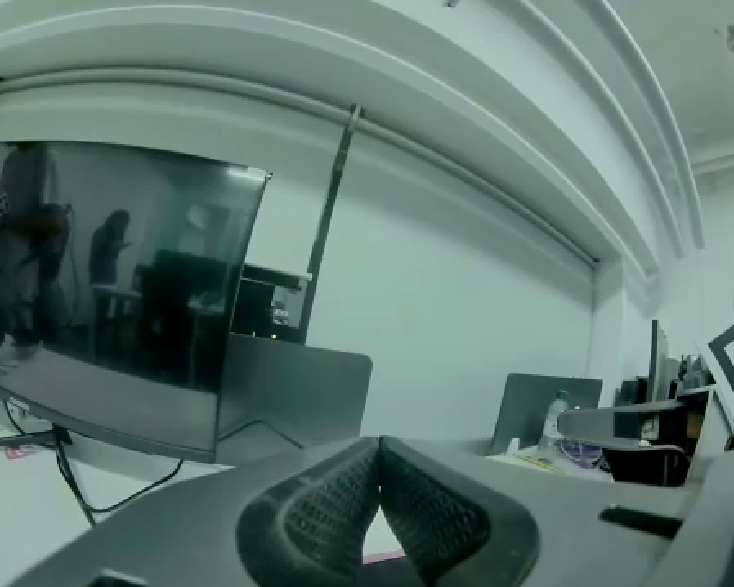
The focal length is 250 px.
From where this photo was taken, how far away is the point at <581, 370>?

Roughly 48.5 in.

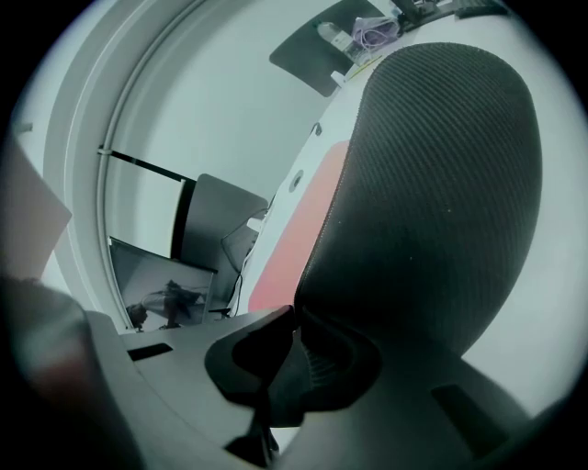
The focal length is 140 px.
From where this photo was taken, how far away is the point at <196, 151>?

Roughly 20.9 in.

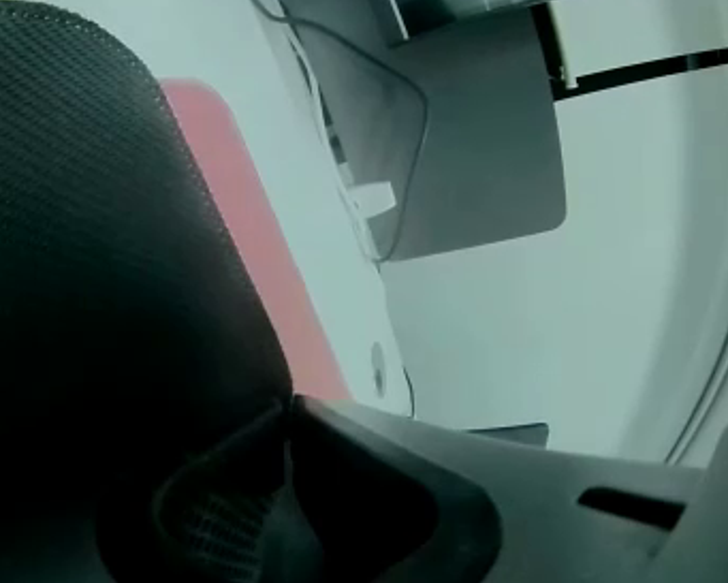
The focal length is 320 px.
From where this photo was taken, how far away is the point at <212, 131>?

Roughly 5.9 in.

